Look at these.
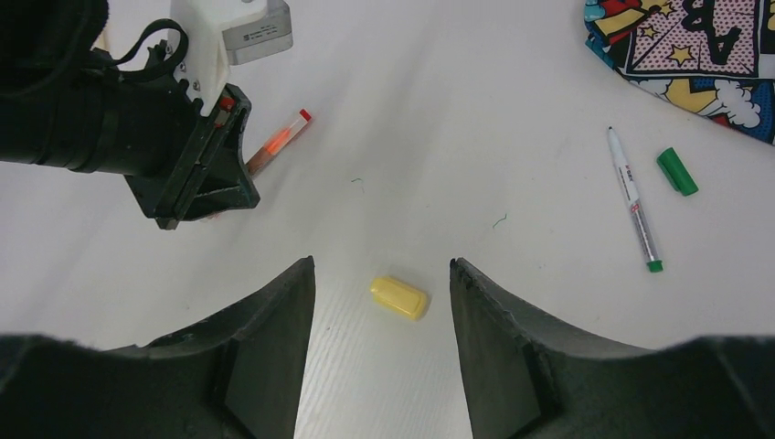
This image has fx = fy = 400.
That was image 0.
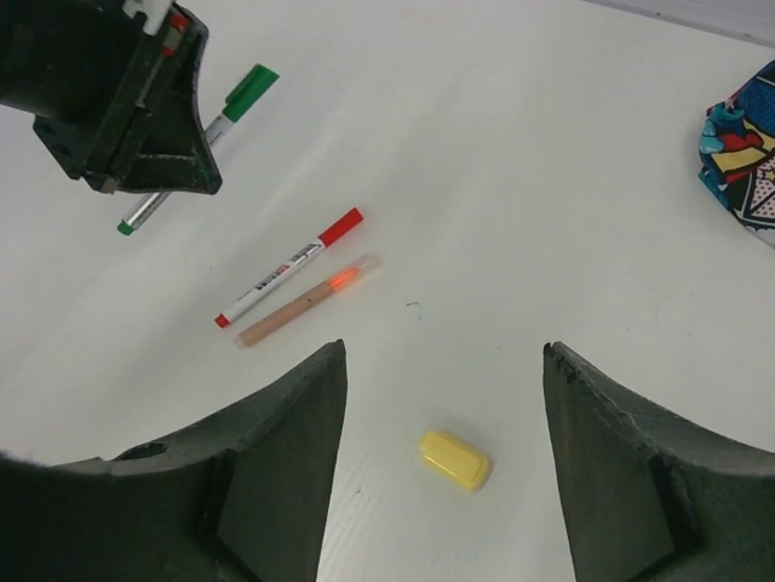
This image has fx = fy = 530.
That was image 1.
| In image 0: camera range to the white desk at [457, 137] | 14.7 inches. |
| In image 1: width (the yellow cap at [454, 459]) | 0.9 inches. |
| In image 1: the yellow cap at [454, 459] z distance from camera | 12.9 inches. |
